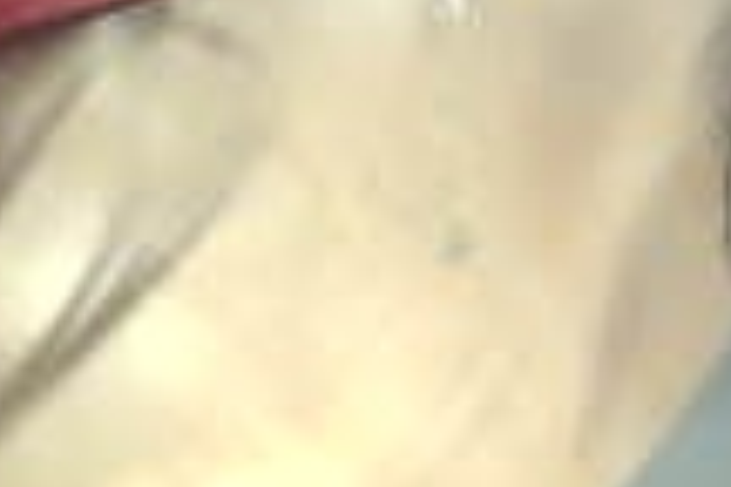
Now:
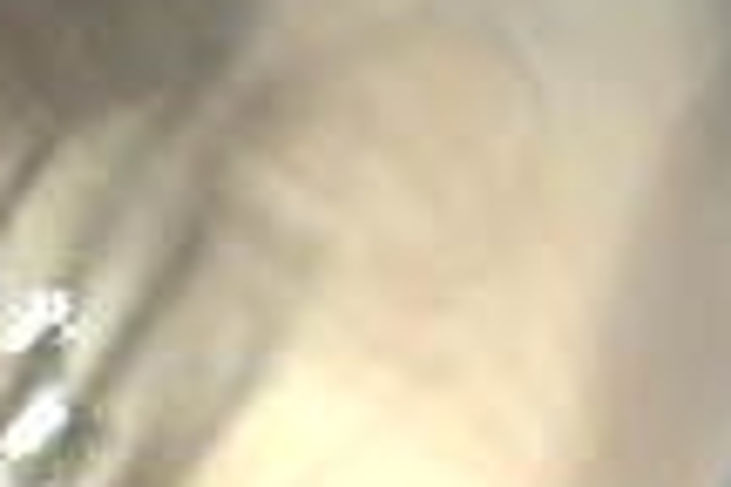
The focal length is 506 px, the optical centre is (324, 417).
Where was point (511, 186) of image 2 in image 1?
[586, 188]
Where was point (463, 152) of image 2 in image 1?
[572, 174]
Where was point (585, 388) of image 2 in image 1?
[608, 284]
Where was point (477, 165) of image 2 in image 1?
[576, 179]
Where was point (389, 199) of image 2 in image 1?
[548, 187]
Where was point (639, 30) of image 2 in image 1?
[647, 125]
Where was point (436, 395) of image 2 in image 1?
[552, 265]
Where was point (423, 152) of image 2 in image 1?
[560, 172]
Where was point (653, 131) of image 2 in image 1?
[648, 170]
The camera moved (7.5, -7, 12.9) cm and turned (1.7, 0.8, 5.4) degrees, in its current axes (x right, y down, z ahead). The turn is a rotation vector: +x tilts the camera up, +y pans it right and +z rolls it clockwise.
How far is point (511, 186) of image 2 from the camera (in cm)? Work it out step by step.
In image 1: (586, 188)
Lens distortion: too large to triangulate
Depth by eye: about 8.3 cm
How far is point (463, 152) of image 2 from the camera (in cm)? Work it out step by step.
In image 1: (572, 174)
Lens distortion: too large to triangulate
Depth by eye: about 7.6 cm
